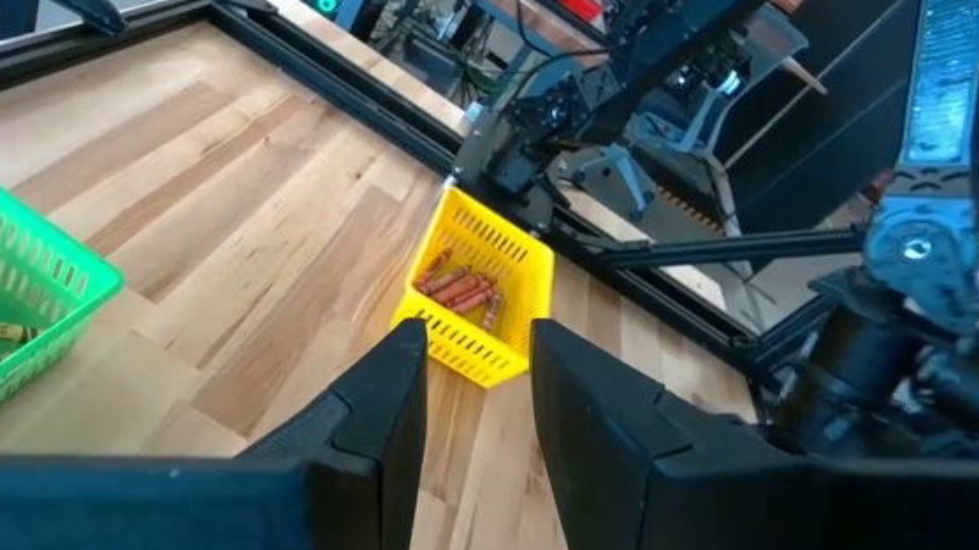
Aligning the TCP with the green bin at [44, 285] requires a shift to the left.
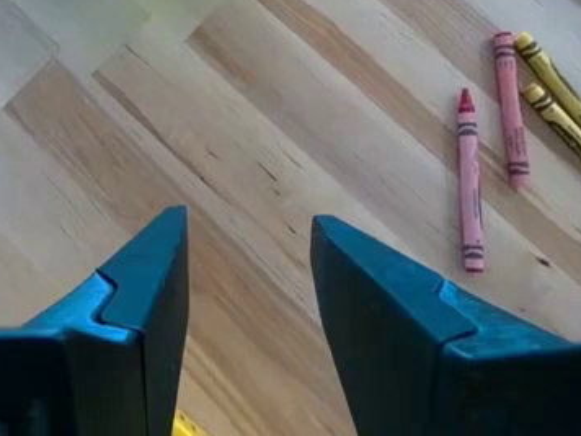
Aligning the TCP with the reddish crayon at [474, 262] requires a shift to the right.
